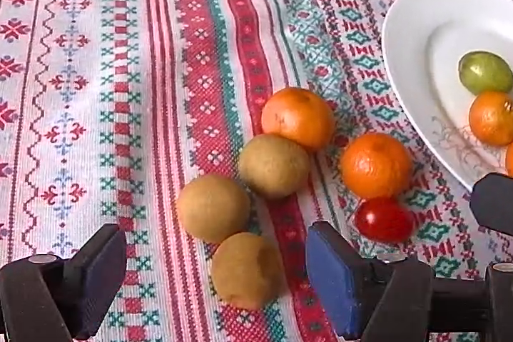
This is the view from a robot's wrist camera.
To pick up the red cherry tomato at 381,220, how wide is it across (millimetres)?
19 millimetres
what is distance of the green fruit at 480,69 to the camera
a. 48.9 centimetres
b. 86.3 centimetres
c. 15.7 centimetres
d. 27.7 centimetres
d
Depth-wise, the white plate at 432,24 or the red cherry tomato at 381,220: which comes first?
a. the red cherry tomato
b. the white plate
a
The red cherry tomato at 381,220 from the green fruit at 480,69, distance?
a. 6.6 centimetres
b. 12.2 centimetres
b
